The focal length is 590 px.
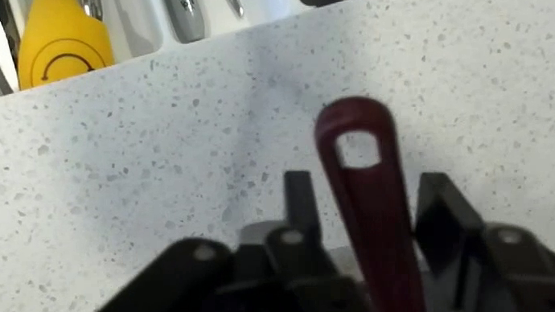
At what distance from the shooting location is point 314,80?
31.1cm

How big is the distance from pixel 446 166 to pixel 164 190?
5.97 inches

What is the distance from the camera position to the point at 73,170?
11.23 inches

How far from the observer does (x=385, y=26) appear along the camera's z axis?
0.320 metres

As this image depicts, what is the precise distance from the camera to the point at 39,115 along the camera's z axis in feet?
0.928

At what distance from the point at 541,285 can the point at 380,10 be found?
237 millimetres

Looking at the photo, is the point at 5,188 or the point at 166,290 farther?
the point at 5,188

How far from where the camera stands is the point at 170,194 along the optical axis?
29.4 cm

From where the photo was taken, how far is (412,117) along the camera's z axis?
0.321m

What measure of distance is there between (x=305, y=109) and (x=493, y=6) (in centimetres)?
12.3

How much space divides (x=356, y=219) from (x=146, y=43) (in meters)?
0.307

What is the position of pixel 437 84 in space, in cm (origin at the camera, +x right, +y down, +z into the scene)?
(8.7, -3.9, 32.4)

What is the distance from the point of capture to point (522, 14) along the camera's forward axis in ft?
1.102

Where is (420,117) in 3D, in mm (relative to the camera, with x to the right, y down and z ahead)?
(77, -21, 322)

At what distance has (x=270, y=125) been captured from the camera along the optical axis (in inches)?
12.02

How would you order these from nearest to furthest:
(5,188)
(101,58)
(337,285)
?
(337,285) → (5,188) → (101,58)

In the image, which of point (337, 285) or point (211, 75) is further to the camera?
point (211, 75)

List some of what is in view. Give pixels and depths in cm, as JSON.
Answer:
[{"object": "dark red handle", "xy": [378, 217], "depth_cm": 16.9}]
